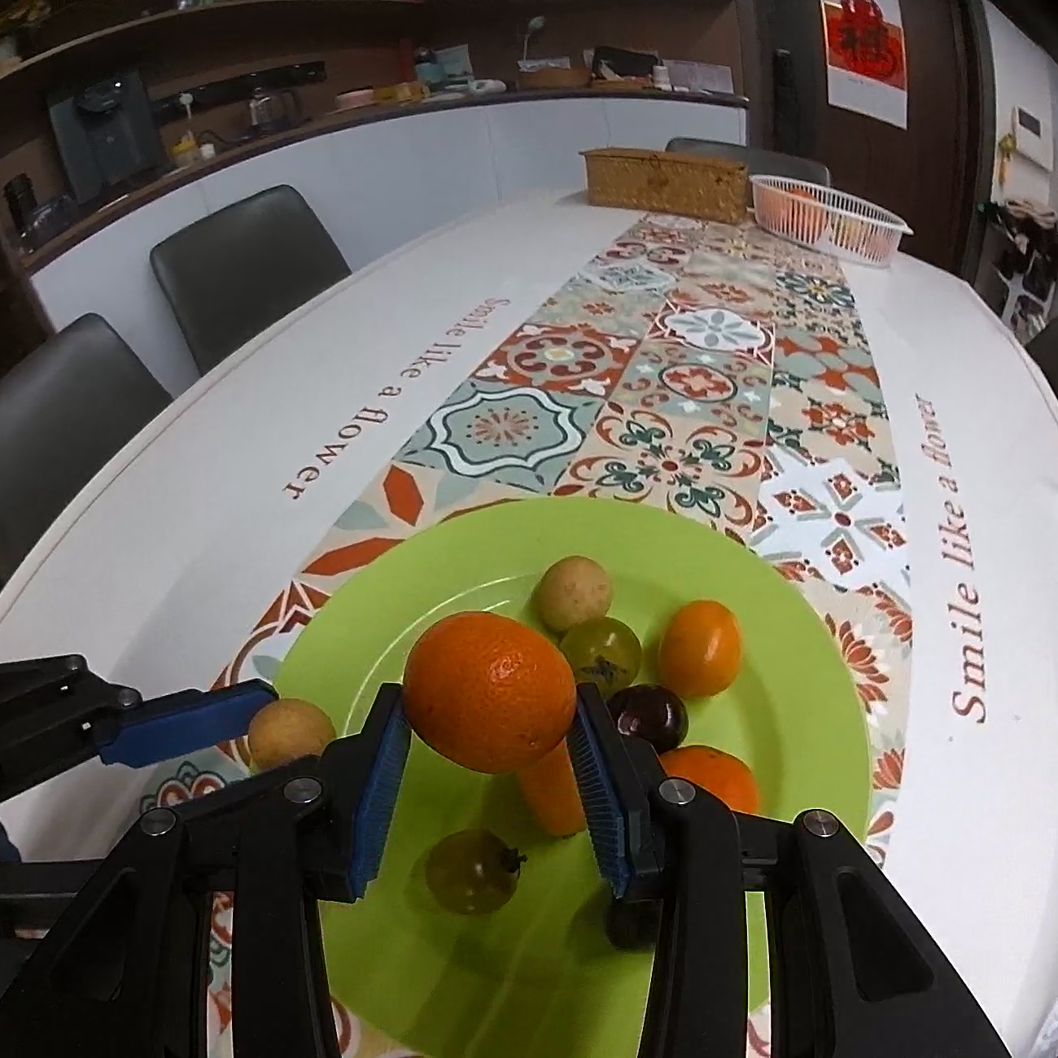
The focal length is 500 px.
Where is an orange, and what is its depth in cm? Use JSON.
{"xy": [487, 688], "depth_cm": 9.8}
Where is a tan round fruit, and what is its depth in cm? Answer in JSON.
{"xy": [288, 729], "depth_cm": 12.6}
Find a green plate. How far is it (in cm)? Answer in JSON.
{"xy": [523, 978], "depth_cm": 11.3}
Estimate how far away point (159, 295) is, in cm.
68.8
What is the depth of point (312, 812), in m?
0.07
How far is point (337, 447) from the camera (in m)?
0.30
